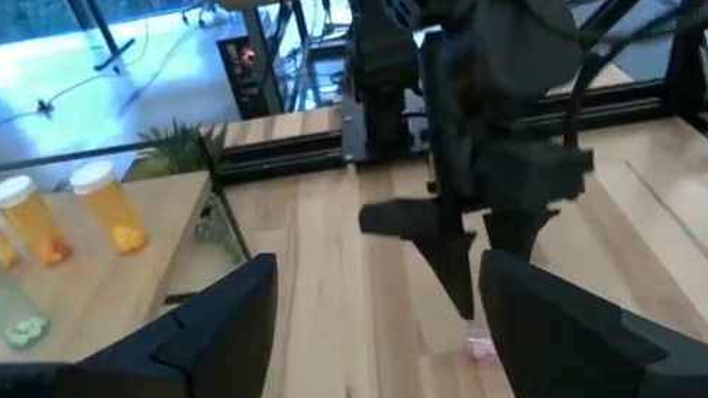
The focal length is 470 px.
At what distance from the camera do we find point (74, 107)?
10.627 feet

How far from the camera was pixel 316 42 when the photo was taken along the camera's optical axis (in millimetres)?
2852

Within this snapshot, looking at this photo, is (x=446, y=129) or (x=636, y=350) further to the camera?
(x=446, y=129)

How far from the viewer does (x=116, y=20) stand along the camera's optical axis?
4.128 m

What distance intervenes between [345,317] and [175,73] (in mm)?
3488

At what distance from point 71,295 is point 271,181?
35.7 cm

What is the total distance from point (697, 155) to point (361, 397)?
457mm

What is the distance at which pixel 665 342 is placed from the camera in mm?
66

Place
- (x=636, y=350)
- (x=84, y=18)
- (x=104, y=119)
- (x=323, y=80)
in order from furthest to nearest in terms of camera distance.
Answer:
1. (x=84, y=18)
2. (x=104, y=119)
3. (x=323, y=80)
4. (x=636, y=350)

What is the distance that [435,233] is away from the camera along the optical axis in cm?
30.7

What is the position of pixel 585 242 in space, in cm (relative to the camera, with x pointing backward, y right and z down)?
(-45.4, 22.0, 4.1)

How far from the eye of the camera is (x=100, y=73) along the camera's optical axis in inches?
148.35

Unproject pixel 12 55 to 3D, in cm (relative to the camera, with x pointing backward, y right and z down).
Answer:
(-423.8, -323.3, -135.4)

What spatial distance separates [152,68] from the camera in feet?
11.994

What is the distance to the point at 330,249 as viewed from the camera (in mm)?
502

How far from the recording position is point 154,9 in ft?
13.507

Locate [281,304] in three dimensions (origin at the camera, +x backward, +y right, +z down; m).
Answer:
(-0.450, -0.070, 0.102)

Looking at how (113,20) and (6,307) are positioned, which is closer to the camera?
(6,307)

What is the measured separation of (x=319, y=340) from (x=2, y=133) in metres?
3.633

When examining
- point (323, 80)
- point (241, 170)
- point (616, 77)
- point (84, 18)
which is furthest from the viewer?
point (84, 18)

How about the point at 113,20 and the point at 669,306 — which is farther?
the point at 113,20

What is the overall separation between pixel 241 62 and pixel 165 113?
74.5 centimetres

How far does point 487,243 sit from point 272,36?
1741mm
